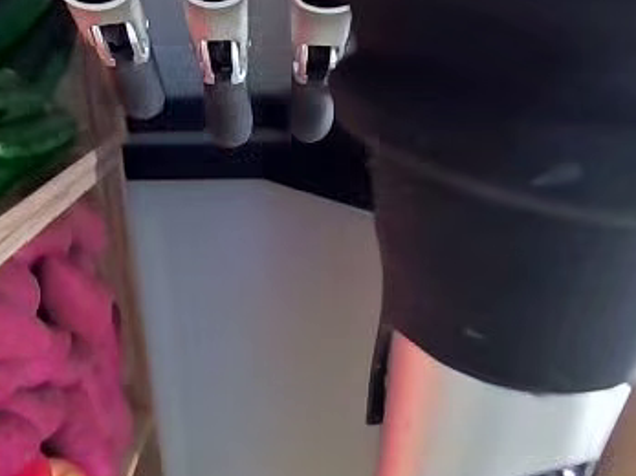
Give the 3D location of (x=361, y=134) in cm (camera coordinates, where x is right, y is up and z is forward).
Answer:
(0.5, 1.2, 6.4)

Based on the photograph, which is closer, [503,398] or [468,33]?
[468,33]

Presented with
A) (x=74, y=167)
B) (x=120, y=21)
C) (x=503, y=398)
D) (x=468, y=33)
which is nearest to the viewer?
(x=468, y=33)

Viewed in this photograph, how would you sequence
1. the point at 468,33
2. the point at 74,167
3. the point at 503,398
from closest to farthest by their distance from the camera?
the point at 468,33 → the point at 503,398 → the point at 74,167

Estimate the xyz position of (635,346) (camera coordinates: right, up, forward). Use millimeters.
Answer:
(39, -13, 68)

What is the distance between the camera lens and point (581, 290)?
0.06 metres

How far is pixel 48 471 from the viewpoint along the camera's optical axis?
0.48 metres

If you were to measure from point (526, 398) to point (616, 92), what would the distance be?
4.3cm

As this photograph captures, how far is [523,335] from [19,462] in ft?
1.54

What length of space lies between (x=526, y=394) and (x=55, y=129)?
1.578 feet

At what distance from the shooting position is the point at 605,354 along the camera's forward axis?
68mm

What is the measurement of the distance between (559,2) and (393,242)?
38 mm

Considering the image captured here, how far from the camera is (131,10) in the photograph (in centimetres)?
15.1

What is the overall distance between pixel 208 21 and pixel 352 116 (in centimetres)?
10.9

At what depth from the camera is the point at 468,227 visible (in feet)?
0.20

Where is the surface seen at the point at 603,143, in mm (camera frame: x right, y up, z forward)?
(26, 9, 50)

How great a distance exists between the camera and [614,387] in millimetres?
73

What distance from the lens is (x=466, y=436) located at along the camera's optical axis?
81 millimetres

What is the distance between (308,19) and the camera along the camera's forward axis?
14.4cm

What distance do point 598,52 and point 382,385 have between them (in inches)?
2.72

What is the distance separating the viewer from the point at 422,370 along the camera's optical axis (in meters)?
0.08

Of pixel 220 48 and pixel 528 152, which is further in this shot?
pixel 220 48

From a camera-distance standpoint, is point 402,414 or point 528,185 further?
point 402,414
